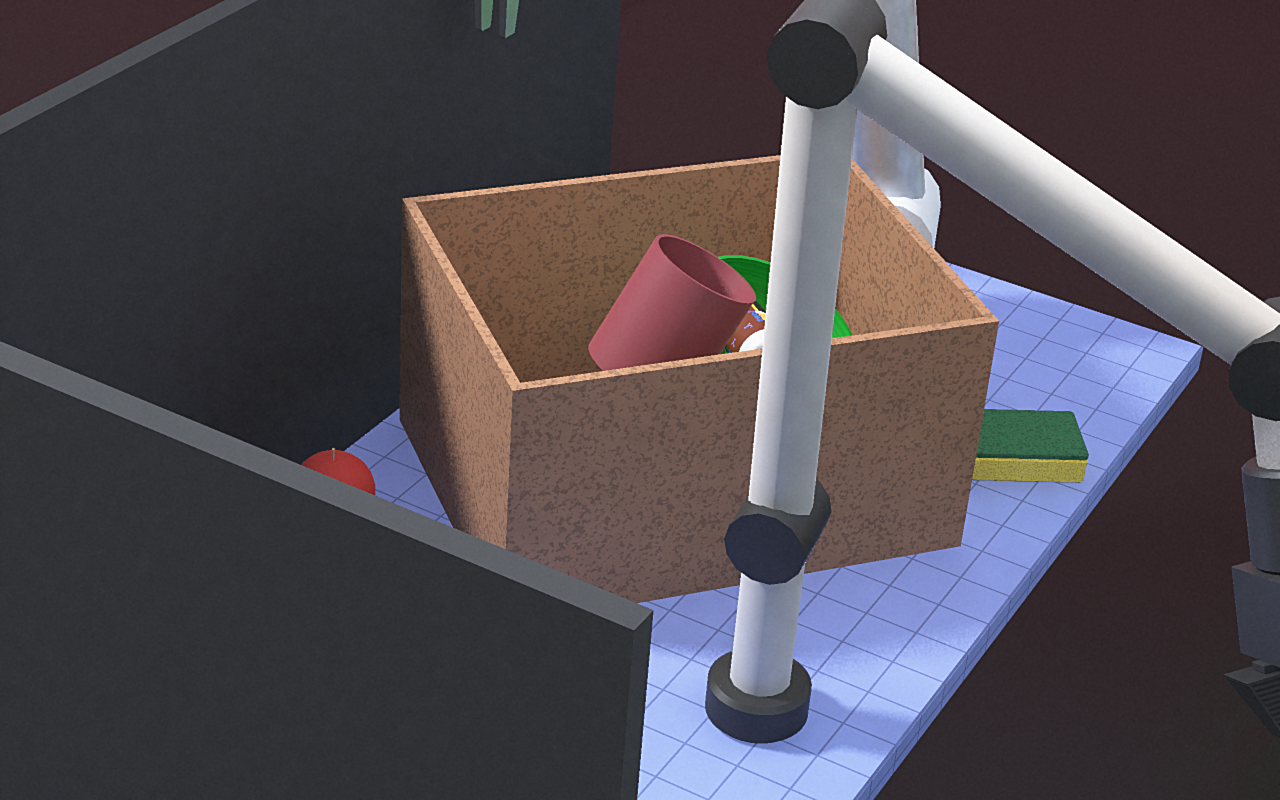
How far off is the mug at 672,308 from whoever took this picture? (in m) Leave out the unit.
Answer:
1.84
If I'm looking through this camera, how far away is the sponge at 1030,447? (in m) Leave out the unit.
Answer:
2.09
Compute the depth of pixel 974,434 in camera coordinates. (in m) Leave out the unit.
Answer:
1.95
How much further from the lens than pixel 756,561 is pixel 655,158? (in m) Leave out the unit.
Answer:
2.28
